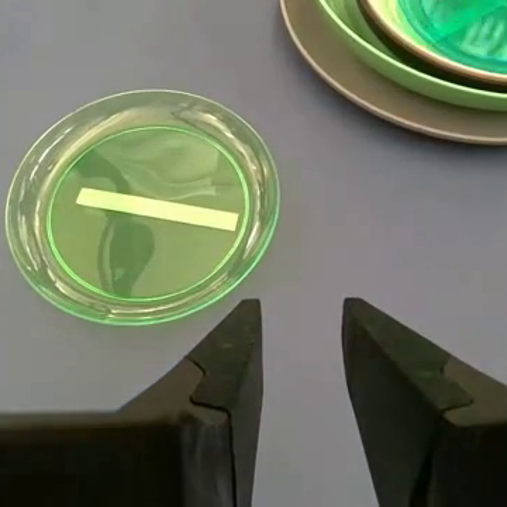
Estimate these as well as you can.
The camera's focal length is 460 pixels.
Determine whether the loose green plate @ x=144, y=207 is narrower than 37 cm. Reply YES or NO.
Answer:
YES
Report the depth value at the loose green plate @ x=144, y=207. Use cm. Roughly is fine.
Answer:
28 cm
